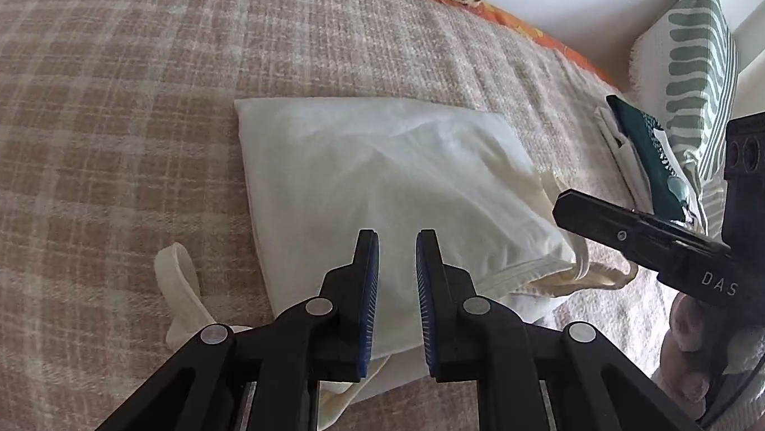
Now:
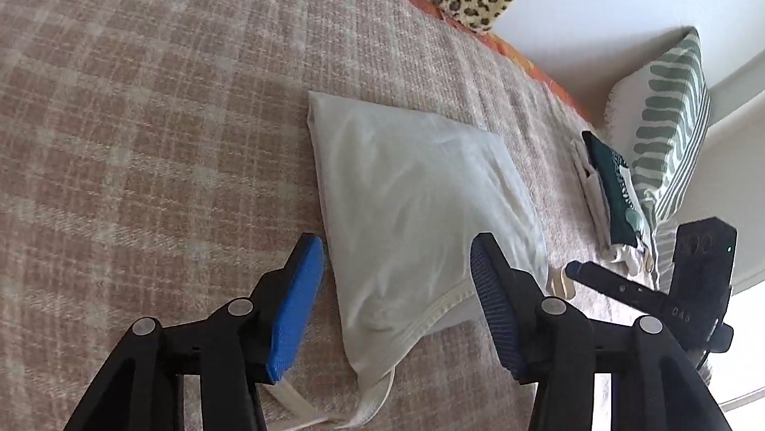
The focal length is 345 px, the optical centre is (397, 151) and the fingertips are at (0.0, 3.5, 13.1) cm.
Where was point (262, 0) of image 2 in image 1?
[194, 11]
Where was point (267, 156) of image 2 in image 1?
[189, 184]
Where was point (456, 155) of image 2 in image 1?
[430, 141]
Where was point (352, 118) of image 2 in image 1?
[283, 119]
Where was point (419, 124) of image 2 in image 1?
[381, 112]
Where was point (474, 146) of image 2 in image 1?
[459, 129]
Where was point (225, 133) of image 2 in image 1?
[143, 165]
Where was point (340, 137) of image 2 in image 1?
[268, 144]
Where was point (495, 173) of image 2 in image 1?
[496, 158]
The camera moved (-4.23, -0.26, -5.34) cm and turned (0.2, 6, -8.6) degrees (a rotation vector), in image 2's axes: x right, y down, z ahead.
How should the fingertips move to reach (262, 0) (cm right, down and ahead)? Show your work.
In image 1: (194, 11)
Lens distortion: too large to triangulate
Depth by eye ≈ 24.0 cm
Right of the camera ≈ -10.7 cm
Down from the camera ≈ -11.9 cm
Offset = (right, down, depth) − fingertips = (-10.7, -11.9, 24.0) − (0.0, 3.5, 13.1) = (-10.7, -15.4, 10.9) cm
Between the fingers? no
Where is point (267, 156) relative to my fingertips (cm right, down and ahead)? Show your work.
In image 1: (189, 184)
Lens distortion: too large to triangulate
Depth by eye ≈ 18.7 cm
Right of the camera ≈ -7.5 cm
Down from the camera ≈ 0.3 cm
Offset = (right, down, depth) − fingertips = (-7.5, 0.3, 18.7) − (0.0, 3.5, 13.1) = (-7.5, -3.2, 5.6) cm
Between the fingers? no
